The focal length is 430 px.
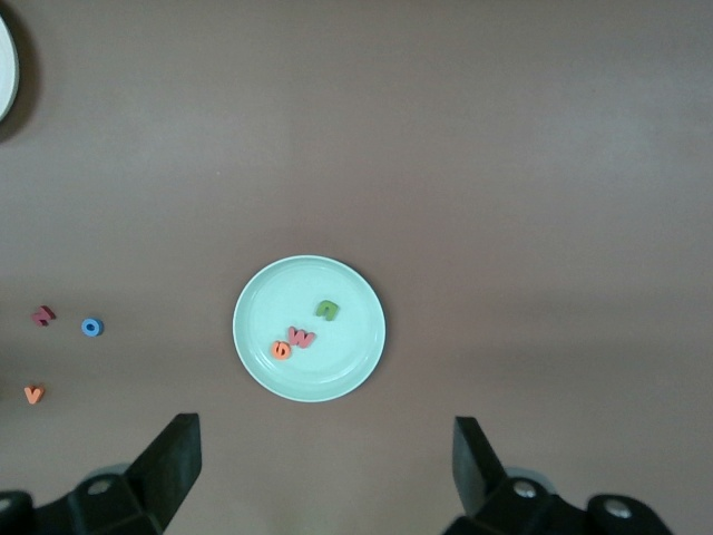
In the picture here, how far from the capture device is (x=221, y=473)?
24.63 inches

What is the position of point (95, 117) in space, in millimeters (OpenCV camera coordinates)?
(-341, -196, 552)

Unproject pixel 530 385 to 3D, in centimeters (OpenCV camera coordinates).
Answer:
(23.4, 15.8, 58.5)

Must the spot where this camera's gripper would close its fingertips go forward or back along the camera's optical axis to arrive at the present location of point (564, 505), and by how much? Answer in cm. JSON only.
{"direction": "back", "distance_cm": 5.8}

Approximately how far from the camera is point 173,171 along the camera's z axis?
0.559 meters

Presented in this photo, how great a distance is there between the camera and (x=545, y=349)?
576mm

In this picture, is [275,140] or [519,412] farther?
[519,412]

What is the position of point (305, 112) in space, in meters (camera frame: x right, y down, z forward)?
(-0.067, -0.198, 0.541)

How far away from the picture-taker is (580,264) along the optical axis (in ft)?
1.828

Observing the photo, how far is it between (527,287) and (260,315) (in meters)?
0.356

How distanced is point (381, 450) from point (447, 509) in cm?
13.3

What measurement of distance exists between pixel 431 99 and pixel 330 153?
0.142 meters

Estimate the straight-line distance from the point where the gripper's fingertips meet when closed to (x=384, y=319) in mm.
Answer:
416

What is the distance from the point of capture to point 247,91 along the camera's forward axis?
54.0cm

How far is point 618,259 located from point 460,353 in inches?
9.38

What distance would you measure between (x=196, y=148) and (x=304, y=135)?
141mm

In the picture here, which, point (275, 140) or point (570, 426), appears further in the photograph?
point (570, 426)

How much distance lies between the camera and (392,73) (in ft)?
1.737

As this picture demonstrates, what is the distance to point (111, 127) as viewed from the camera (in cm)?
55.3

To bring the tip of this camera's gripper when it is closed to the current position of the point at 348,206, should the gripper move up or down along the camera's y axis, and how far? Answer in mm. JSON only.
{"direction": "up", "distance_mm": 140}

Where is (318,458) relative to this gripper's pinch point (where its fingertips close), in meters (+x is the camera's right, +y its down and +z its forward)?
(-0.048, 0.212, 0.452)

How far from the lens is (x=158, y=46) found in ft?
1.755

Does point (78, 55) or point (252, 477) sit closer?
point (78, 55)

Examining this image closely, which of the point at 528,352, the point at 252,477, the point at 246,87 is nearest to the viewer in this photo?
the point at 246,87

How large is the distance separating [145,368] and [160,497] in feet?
1.801

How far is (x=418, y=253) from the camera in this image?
563 mm

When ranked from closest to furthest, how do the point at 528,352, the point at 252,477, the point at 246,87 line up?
1. the point at 246,87
2. the point at 528,352
3. the point at 252,477
